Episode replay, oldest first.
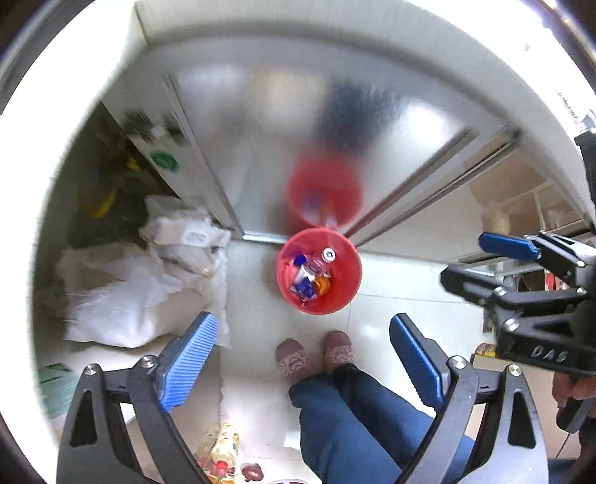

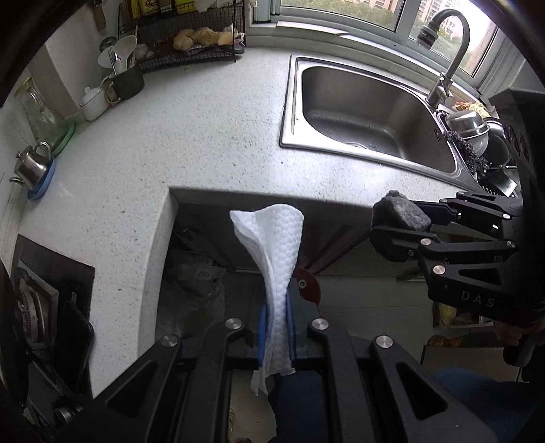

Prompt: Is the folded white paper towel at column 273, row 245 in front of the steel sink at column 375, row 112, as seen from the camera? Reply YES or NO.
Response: YES

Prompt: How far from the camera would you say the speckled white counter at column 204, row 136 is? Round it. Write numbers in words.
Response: thirty centimetres

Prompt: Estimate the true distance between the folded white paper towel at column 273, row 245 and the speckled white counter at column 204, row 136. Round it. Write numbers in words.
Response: twenty-seven centimetres

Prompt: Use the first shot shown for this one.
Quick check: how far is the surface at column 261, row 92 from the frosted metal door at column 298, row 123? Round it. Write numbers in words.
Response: six centimetres

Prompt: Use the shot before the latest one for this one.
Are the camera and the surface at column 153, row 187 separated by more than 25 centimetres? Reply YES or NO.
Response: YES

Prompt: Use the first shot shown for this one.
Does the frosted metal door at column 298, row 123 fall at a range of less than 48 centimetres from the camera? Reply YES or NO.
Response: YES

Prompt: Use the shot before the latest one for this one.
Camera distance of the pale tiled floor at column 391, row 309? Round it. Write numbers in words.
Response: eighty-two centimetres

